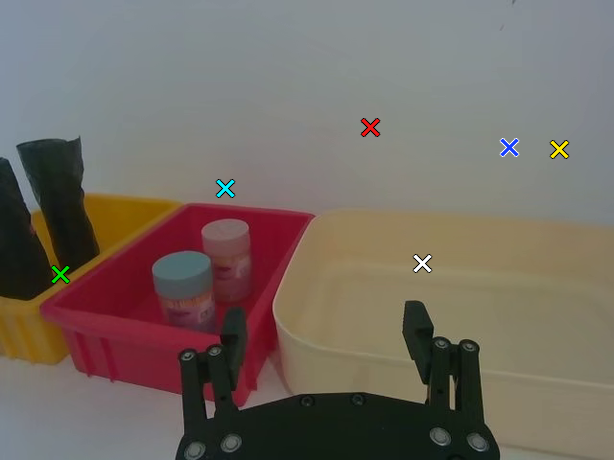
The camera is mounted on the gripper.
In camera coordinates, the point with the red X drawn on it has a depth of 44.7 centimetres.
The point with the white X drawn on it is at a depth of 43.6 centimetres.
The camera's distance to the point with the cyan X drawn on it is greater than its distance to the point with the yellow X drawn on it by 11.8 centimetres.
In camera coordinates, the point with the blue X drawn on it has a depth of 42.1 centimetres.
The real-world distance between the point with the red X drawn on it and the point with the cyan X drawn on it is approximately 21.6 centimetres.
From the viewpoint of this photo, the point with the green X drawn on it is 45.2 centimetres away.
